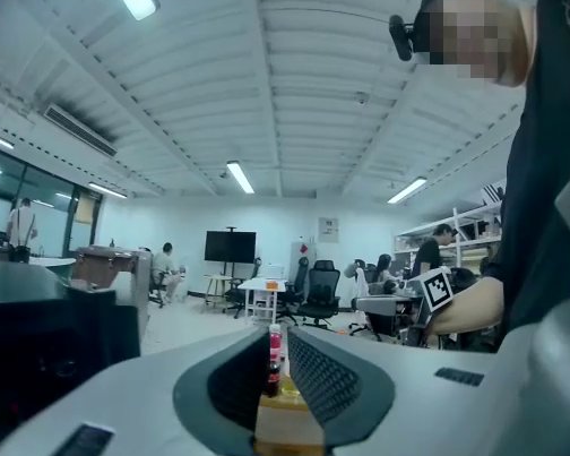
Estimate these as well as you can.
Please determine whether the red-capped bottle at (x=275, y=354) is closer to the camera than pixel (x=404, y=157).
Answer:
yes
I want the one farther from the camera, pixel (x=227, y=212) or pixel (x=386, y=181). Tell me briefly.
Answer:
Pixel (x=227, y=212), I'd say.
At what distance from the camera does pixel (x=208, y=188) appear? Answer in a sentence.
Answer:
The depth is 13.2 ft.
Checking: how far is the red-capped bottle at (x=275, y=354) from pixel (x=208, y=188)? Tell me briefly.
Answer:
About 14.0 ft apart.
